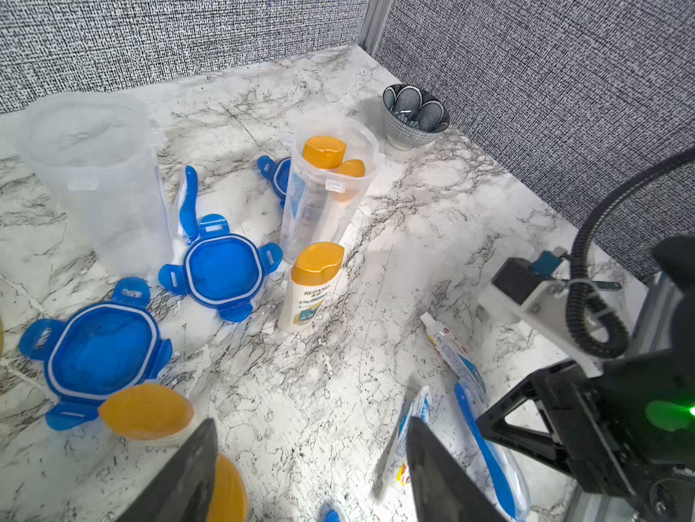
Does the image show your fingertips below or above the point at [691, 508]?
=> above
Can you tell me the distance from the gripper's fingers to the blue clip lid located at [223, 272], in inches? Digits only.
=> 9
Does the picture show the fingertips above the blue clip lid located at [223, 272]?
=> no
